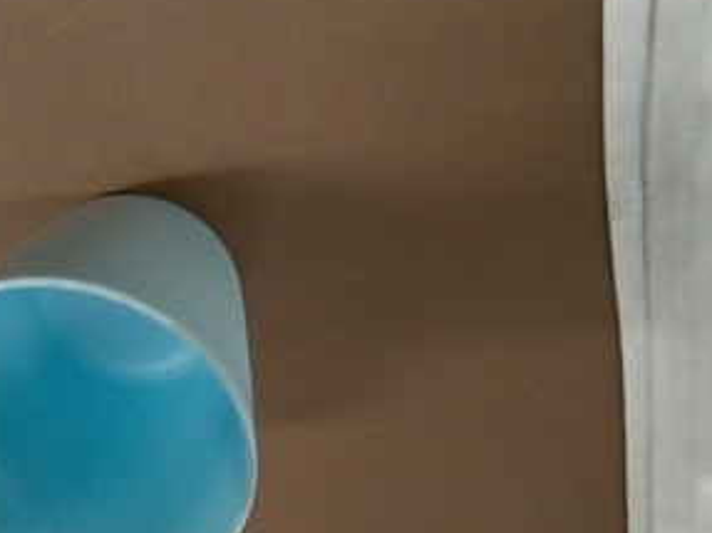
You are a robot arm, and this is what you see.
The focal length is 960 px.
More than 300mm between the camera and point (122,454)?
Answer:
no
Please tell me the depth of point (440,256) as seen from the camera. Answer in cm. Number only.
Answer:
25.9
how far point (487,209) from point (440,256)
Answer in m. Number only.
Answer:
0.017
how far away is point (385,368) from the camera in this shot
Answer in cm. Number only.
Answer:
27.1
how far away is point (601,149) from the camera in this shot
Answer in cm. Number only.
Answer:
25.0
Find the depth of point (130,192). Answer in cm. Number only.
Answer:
25.0
